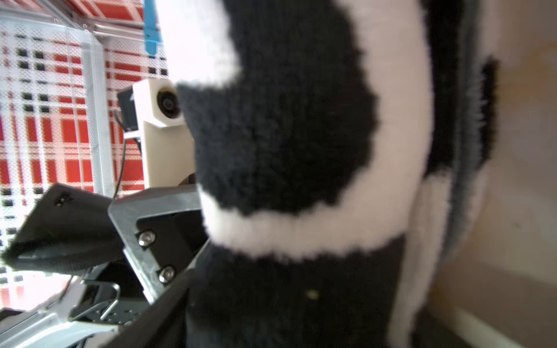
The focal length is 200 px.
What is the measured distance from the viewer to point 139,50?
0.627 meters

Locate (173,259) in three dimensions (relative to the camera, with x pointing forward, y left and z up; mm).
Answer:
(117, 63, -49)

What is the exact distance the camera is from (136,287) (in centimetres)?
21.1

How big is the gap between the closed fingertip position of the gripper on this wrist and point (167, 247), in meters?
0.070

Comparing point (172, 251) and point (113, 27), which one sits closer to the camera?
point (172, 251)

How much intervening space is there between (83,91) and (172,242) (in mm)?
762

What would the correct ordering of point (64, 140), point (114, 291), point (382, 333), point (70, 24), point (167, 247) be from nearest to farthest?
1. point (382, 333)
2. point (167, 247)
3. point (114, 291)
4. point (70, 24)
5. point (64, 140)

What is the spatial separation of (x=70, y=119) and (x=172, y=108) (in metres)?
0.710

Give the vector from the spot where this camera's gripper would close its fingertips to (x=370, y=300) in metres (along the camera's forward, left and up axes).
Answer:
(-0.038, -0.027, 0.015)

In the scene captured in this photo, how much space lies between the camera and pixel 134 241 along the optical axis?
0.109m

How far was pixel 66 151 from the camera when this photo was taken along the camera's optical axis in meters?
0.604

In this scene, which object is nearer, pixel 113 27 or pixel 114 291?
pixel 114 291

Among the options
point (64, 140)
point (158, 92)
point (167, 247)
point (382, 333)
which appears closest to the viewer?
point (382, 333)

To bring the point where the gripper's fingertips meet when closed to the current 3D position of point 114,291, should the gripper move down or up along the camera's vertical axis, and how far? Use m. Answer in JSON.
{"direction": "down", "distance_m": 0.066}

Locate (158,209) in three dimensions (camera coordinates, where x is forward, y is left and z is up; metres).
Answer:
(0.107, 0.065, -0.019)

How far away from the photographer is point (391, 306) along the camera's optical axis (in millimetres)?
59

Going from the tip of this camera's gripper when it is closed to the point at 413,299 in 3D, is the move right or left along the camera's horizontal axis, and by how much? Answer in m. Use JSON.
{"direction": "right", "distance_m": 0.043}

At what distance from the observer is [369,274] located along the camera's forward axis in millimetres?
61

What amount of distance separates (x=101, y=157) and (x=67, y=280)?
539 millimetres

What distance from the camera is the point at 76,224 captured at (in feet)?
0.523

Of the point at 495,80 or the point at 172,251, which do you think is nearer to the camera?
the point at 495,80

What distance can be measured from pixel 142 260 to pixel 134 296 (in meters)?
0.144

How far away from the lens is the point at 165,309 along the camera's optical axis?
0.070m

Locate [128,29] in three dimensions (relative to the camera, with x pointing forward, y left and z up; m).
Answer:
(0.592, 0.455, 0.405)

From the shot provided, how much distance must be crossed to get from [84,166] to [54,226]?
2.167 ft

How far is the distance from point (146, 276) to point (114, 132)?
73.0cm

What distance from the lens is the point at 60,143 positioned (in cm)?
59.6
